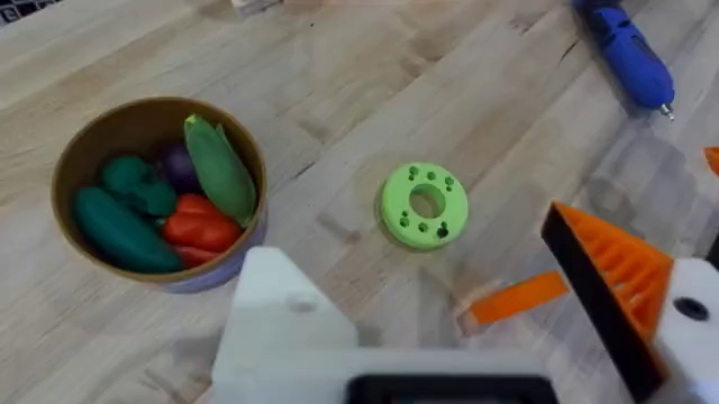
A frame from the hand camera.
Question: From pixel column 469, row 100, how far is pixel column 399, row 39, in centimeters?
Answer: 11.9 centimeters

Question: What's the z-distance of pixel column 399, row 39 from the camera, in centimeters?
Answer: 51.9 centimeters

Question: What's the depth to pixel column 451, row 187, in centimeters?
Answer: 41.8 centimeters

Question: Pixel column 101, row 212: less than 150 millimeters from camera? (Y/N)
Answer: N

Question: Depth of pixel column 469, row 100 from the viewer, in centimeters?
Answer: 49.8 centimeters

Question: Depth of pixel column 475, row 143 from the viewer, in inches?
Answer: 18.6 inches

